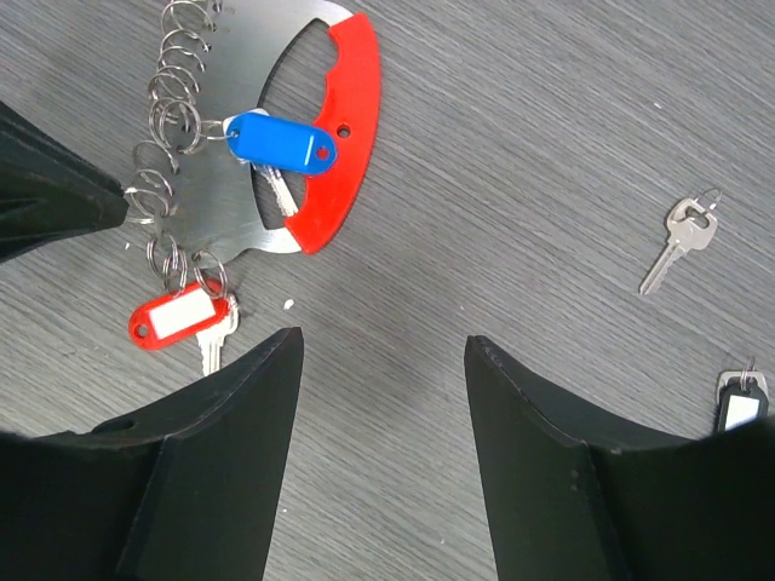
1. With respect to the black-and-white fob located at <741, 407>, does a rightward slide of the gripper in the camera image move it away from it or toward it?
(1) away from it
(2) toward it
(2) toward it
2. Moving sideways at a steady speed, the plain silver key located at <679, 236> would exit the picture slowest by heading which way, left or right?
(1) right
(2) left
(2) left
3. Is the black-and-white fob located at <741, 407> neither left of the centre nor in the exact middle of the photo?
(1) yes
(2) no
(1) yes
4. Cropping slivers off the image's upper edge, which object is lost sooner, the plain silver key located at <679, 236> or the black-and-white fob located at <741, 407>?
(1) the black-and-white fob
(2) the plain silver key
(2) the plain silver key
